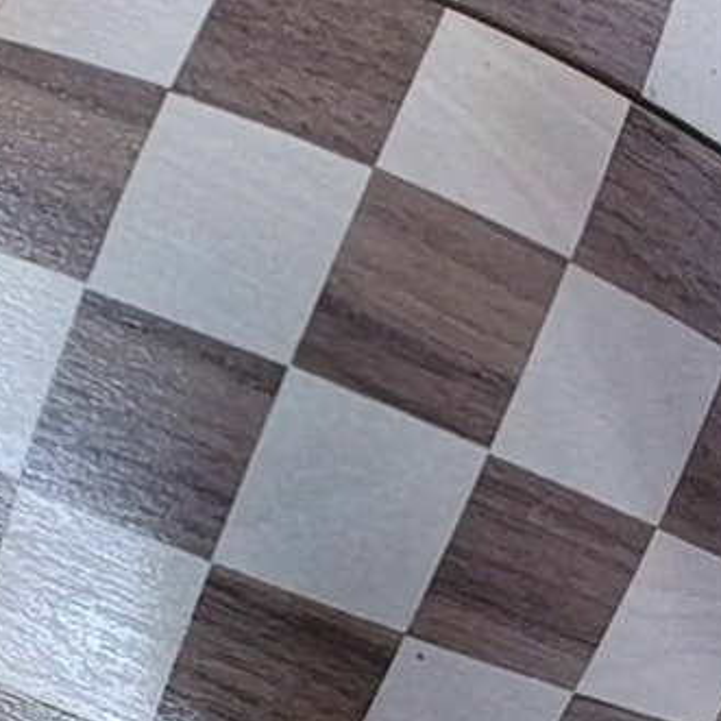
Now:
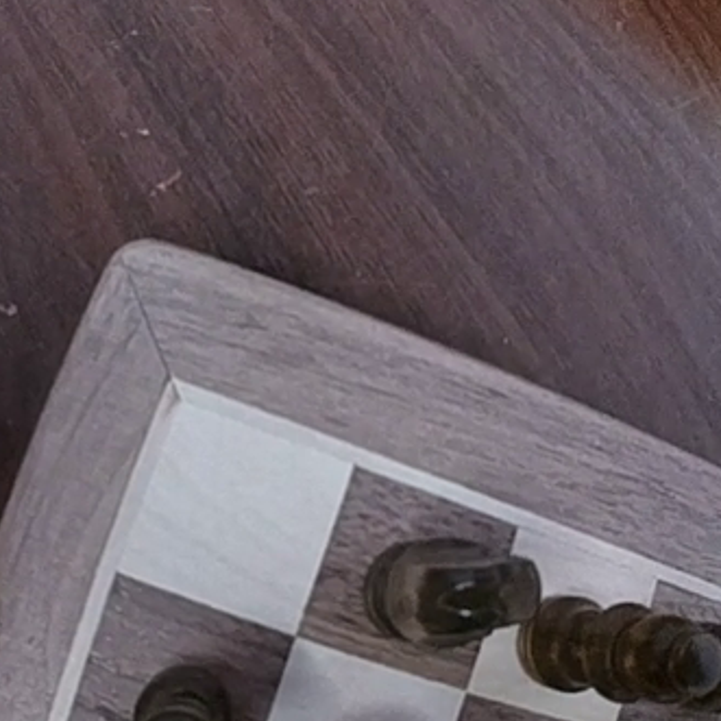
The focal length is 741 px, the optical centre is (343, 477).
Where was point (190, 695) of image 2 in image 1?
on the gripper
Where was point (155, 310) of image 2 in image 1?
out of view
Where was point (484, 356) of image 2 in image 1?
out of view
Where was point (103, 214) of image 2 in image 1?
out of view
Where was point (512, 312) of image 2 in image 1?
out of view
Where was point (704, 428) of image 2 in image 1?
out of view
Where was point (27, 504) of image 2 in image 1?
out of view
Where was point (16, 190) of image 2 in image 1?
out of view
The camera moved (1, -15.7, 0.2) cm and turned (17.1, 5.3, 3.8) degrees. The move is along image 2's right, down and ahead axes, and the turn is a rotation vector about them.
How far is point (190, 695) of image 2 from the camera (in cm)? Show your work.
Same point in image 1: it moves with the camera, so can't triangulate
Estimated depth ≈ 10.4 cm
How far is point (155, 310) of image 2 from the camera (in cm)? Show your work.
Same point in image 1: out of view, so can't triangulate
Estimated depth ≈ 12.0 cm
